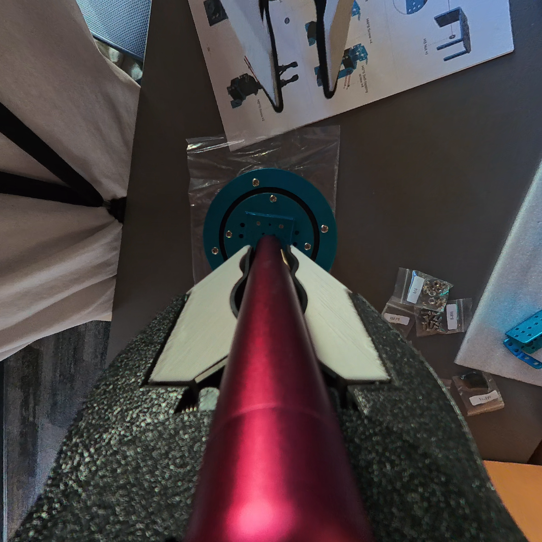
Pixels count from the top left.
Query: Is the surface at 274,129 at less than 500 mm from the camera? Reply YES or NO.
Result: YES
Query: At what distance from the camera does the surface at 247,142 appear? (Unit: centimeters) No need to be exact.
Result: Approximately 26 cm.
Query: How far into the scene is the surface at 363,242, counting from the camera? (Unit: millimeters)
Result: I'd say 263 mm.
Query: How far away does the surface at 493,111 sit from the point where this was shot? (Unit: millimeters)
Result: Somewhere near 223 mm.
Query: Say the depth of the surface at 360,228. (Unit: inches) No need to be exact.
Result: It's 10 in away.
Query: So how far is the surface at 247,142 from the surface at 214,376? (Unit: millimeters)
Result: Around 263 mm.
